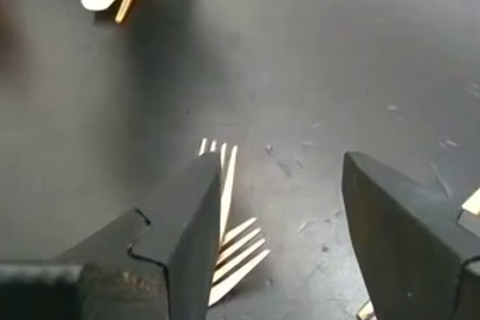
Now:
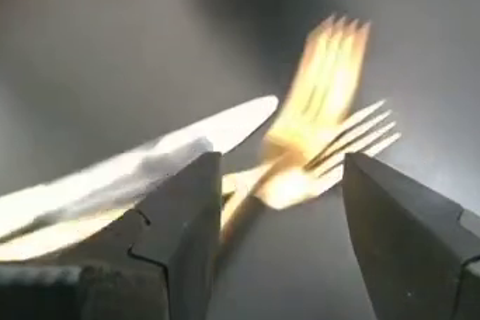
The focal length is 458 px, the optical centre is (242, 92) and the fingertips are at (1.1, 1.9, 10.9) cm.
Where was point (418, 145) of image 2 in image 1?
[298, 250]
